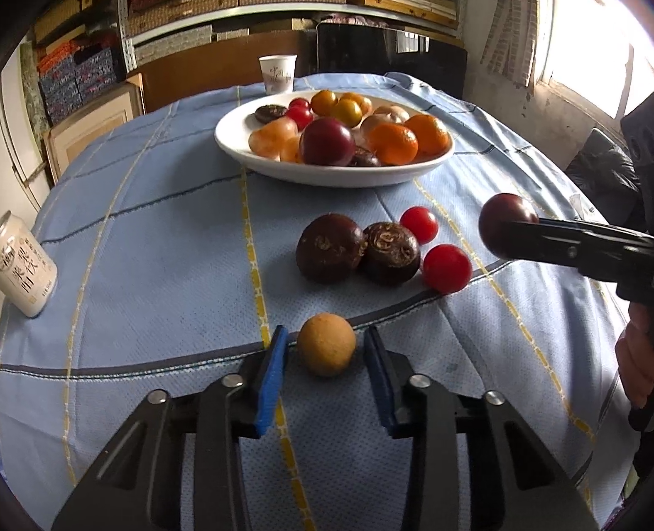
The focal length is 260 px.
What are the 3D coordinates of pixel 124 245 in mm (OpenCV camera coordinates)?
(-173, -18, 169)

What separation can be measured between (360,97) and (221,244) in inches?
10.31

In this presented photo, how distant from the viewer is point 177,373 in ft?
0.371

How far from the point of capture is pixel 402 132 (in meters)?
0.196

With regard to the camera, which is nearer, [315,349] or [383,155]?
[315,349]

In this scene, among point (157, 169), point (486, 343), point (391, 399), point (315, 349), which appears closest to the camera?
point (391, 399)

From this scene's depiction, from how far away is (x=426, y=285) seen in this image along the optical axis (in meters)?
0.154

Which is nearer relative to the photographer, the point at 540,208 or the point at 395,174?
the point at 395,174

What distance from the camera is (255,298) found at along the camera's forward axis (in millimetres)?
146

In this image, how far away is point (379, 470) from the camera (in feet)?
0.282

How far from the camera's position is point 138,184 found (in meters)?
0.225

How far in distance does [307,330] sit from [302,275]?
5.2cm

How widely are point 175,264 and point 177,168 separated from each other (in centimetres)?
15.0

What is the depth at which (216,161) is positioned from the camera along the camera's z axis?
244 mm

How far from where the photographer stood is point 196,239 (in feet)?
0.568

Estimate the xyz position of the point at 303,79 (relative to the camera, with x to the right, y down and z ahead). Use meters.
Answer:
(-0.053, -0.432, 0.478)

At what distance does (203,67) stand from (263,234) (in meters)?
1.232

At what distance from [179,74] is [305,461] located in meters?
1.389

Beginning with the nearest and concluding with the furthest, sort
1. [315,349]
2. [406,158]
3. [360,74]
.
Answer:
[315,349], [406,158], [360,74]

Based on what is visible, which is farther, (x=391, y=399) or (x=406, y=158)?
(x=406, y=158)

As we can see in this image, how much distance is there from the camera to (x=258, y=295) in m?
0.147

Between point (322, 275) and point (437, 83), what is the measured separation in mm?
1630

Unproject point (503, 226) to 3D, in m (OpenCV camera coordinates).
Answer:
(0.090, -0.021, 0.107)
